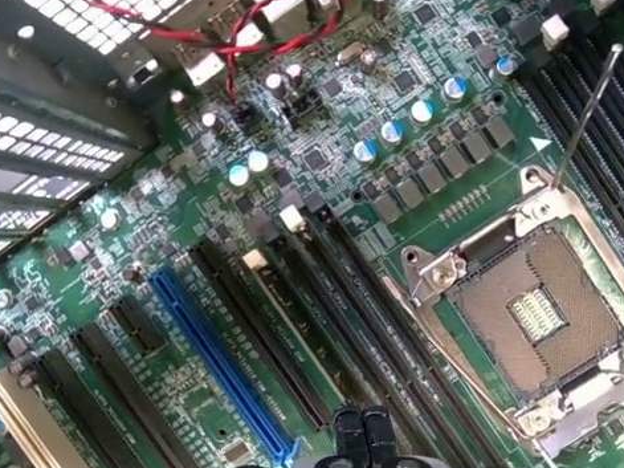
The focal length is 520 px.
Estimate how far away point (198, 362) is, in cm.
21.9
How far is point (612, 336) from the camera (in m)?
0.206
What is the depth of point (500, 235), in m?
0.206
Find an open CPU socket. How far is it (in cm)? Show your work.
Location: (541, 314)
Edges: (478, 230), (604, 423)
Size in pixels = sqrt((604 - 478)**2 + (423 - 230)**2) = 230 px
Real size ~ 9.5 cm
Depth = focal length * real size / size in pixels = 520 * 9.5 / 230 = 21.5 cm
